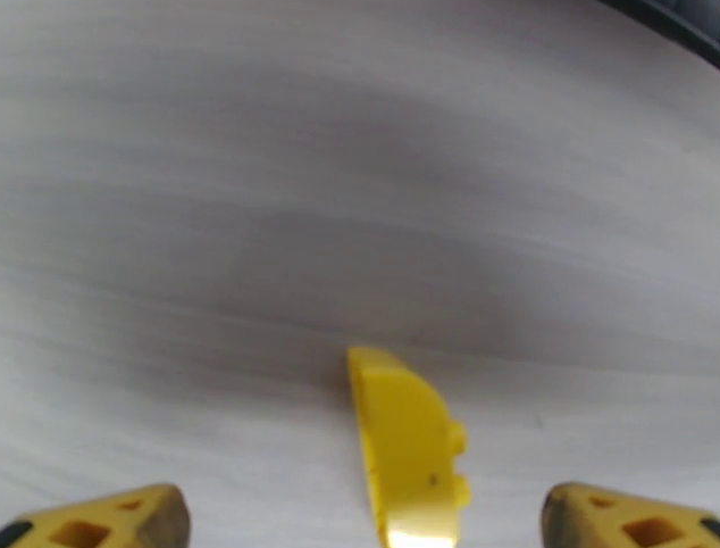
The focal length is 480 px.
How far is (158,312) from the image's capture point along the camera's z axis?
0.416 feet

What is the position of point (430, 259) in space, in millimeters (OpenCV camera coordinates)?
(21, -4, 136)

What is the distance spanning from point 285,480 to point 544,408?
0.281 ft

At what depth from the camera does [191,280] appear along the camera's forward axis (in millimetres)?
128

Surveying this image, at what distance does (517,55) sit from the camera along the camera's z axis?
13.8 centimetres

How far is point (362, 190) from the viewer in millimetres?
133

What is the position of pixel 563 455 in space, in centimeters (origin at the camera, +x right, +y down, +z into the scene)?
(7.1, 6.2, 14.4)

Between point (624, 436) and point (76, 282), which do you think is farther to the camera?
point (624, 436)

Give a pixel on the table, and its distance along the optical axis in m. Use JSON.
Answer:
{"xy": [222, 183], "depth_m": 0.128}

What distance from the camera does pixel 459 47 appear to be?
0.136 m

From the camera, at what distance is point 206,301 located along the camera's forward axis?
129 millimetres

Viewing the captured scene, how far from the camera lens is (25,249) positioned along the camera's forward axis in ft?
0.394

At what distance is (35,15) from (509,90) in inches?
6.66

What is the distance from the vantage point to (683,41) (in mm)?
120

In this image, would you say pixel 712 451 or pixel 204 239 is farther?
pixel 712 451

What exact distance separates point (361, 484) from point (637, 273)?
0.386 ft

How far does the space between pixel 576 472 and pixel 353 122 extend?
0.139 metres

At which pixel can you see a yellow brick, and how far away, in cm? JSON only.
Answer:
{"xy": [408, 468], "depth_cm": 10.5}
